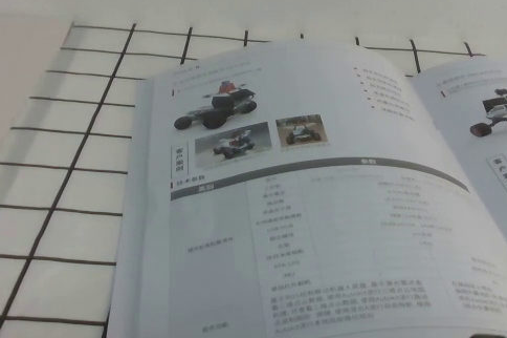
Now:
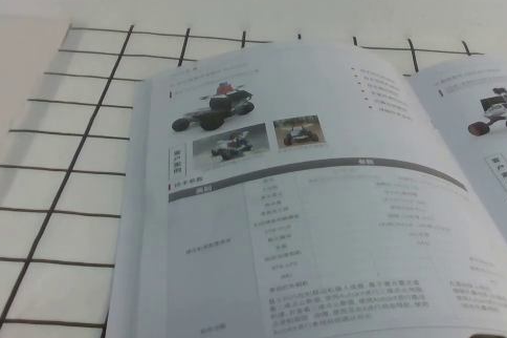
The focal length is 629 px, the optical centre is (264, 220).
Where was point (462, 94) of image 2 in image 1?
[464, 95]
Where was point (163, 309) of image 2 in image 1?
[165, 307]
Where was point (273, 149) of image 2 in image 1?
[276, 148]
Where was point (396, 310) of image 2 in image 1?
[398, 310]
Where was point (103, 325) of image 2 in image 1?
[104, 323]
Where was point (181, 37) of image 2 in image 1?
[184, 36]
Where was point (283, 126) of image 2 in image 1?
[285, 125]
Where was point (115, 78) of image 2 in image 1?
[117, 76]
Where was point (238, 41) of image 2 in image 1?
[240, 40]
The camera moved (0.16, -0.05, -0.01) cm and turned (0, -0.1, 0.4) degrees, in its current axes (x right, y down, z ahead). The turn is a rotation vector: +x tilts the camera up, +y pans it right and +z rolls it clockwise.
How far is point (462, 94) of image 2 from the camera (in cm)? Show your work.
Match in image 1: (464, 95)
Lens distortion: small
Corrected for the turn = (464, 95) rotated by (0, 0.1, -0.4) degrees = (464, 94)
Disparity in x = 464 - 462 = 2 px, too small to triangulate
Estimated depth: about 46.6 cm
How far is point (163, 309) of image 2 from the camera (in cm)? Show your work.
Match in image 1: (165, 307)
Lens distortion: small
Corrected for the turn = (165, 307) rotated by (0, 0.1, -0.4) degrees = (167, 308)
Disparity in x = 167 - 163 = 4 px, too small to triangulate
Estimated depth: about 30.0 cm
